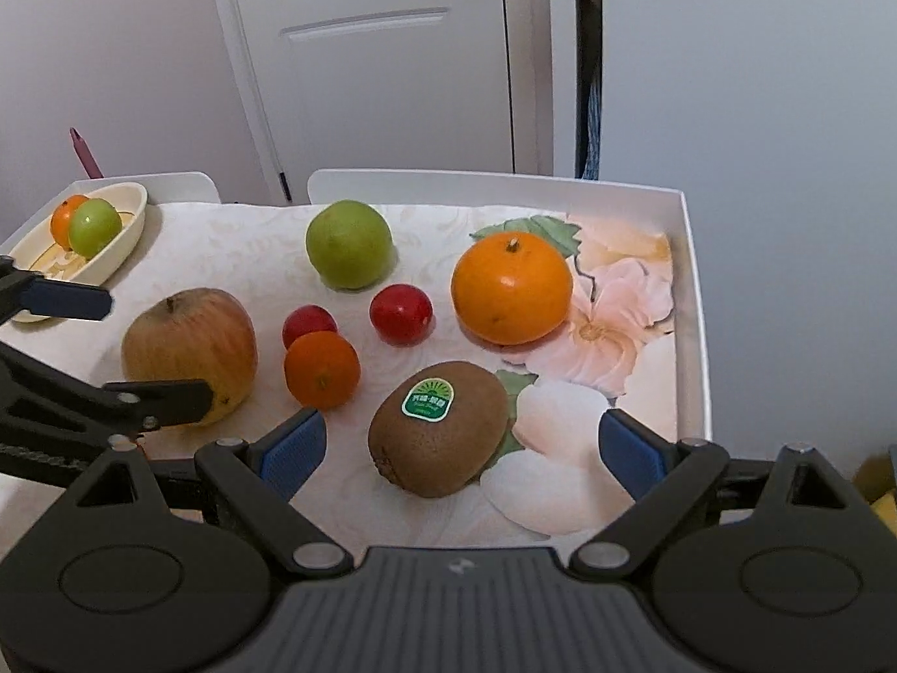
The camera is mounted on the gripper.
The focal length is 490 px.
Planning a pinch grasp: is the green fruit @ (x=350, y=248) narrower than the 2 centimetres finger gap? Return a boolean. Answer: False
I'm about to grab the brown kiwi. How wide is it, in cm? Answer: The brown kiwi: about 6 centimetres.
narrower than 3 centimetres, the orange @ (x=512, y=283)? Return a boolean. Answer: False
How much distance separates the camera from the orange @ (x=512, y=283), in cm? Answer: Around 22 centimetres.
